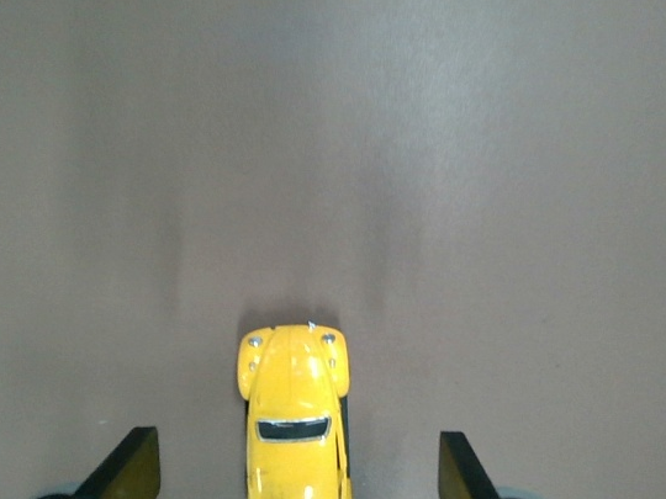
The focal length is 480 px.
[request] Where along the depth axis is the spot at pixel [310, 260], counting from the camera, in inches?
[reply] 8.6 inches.
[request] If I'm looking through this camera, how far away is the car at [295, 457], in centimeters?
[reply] 18.2 centimeters, roughly.
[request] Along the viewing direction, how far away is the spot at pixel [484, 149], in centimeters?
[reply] About 22.3 centimeters.
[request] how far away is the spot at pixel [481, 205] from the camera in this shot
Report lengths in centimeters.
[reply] 22.2 centimeters, roughly.
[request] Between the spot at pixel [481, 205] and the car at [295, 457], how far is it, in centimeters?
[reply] About 13.8 centimeters apart.
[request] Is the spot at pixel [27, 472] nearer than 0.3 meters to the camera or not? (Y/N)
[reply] Y
